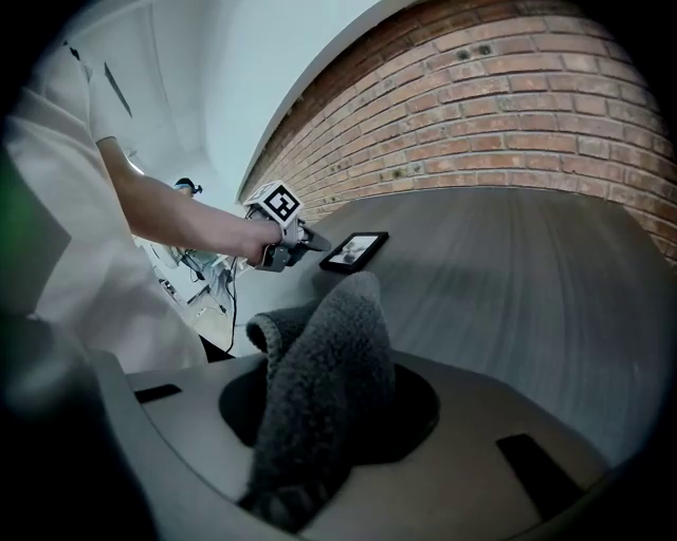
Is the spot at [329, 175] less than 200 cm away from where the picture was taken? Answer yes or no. yes
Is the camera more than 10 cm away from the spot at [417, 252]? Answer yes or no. yes
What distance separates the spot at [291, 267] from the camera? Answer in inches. 19 in
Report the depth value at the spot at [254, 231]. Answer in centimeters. 26 cm
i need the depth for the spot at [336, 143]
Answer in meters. 0.74 m
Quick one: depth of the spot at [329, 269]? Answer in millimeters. 371 mm
